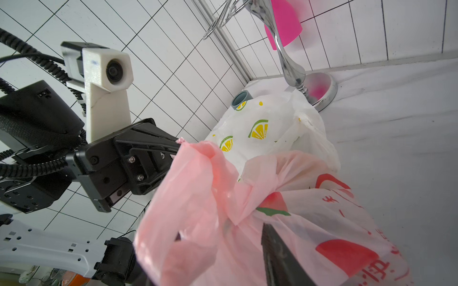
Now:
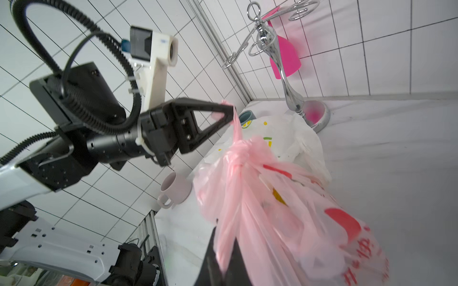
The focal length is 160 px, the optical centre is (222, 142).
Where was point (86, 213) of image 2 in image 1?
[84, 207]
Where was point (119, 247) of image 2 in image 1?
[105, 242]
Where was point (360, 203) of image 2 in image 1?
[371, 192]
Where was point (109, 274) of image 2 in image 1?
[95, 270]
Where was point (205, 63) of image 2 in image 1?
[196, 41]
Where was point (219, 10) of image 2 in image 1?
out of view
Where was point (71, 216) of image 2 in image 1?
[68, 210]
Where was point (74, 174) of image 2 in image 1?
moved
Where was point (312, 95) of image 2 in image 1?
[317, 67]
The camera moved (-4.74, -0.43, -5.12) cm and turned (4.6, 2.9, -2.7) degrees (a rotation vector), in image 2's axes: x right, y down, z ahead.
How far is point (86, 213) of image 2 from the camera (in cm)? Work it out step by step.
Match in image 1: (84, 207)
Lens distortion: small, but non-square pixels can throw off triangulation
Estimated depth ≈ 61.0 cm
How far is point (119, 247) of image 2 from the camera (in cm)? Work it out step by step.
Match in image 1: (105, 242)
Lens distortion: small, but non-square pixels can throw off triangulation
Estimated depth ≈ 41.2 cm
